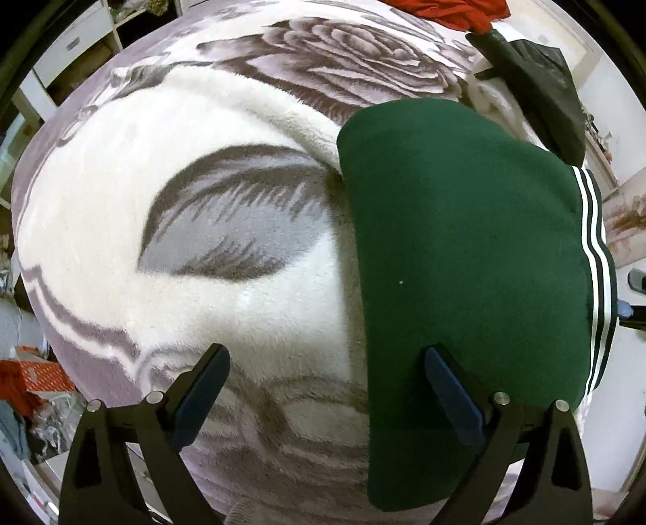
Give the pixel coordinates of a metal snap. No metal snap visible
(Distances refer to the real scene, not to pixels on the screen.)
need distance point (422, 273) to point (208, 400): 12.2 cm
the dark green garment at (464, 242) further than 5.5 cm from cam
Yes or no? Yes
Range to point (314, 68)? 24.4 cm
